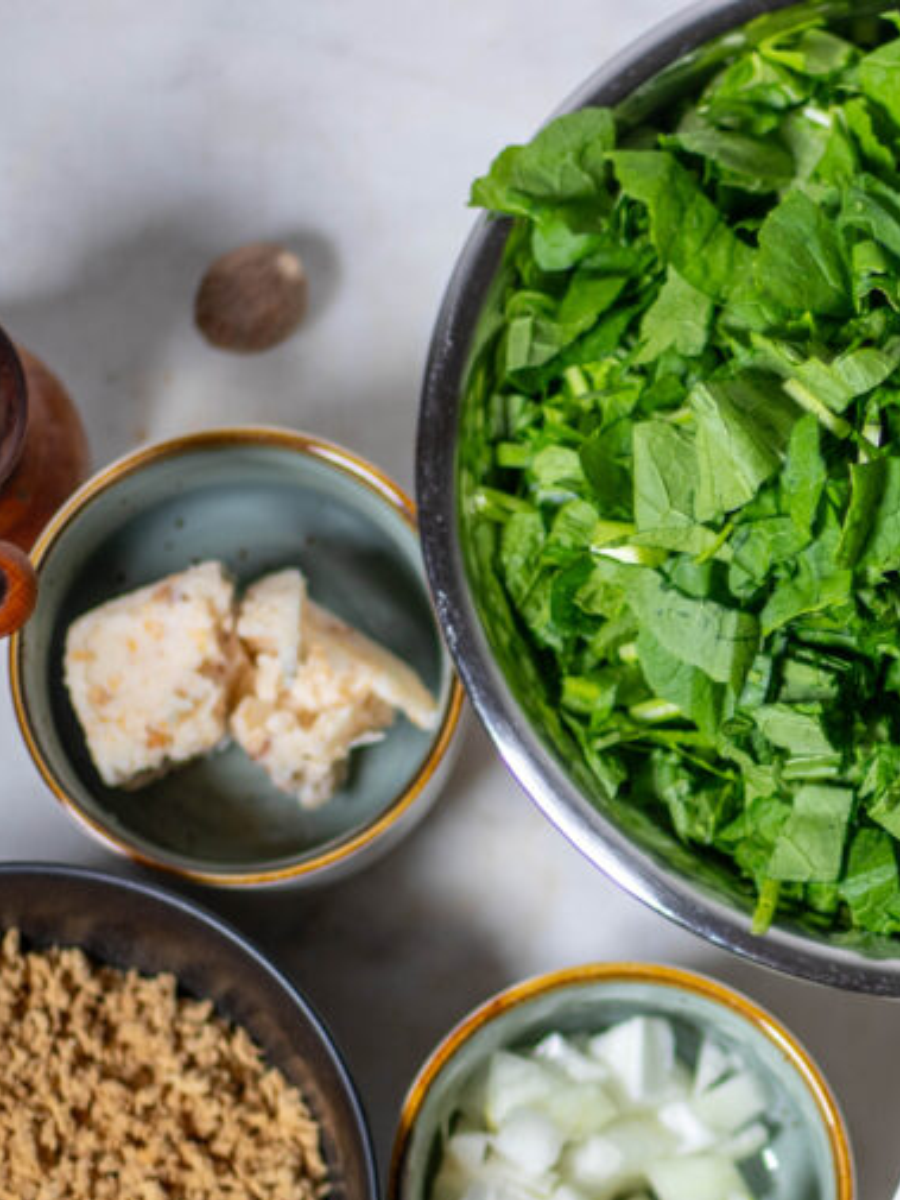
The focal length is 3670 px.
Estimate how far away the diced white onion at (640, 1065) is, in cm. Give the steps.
Edges: (588, 1049), (675, 1049)
Real size ≈ 2.0 cm
Size in pixels = 675 − 588 = 87 px
Depth = focal length × real size ÷ size in pixels = 3670 × 2.0 ÷ 87 = 84.4 cm
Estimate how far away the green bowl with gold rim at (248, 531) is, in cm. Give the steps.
Edges: (236, 427), (236, 891)
Real size ≈ 10.7 cm
Size in pixels = 891 − 427 = 464 px
Depth = focal length × real size ÷ size in pixels = 3670 × 10.7 ÷ 464 = 84.6 cm
